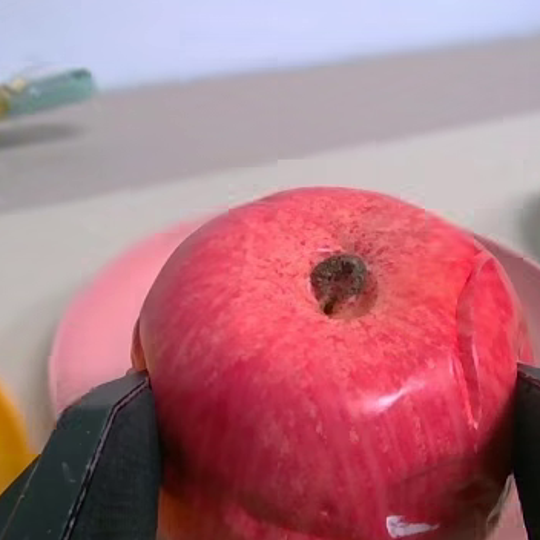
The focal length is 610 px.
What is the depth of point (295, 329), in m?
0.090
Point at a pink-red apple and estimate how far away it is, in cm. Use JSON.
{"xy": [333, 391], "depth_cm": 8.4}
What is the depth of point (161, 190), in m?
0.359
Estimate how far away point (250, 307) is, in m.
0.093
